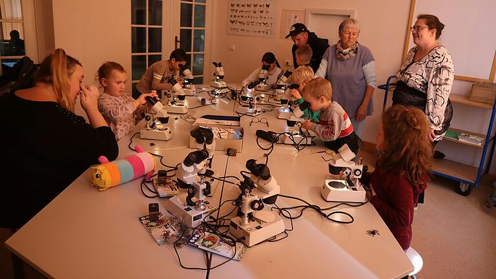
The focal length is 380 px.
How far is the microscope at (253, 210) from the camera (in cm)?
146.0
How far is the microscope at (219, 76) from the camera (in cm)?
423.8
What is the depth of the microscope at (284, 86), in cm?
409.4
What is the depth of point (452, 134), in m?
3.893
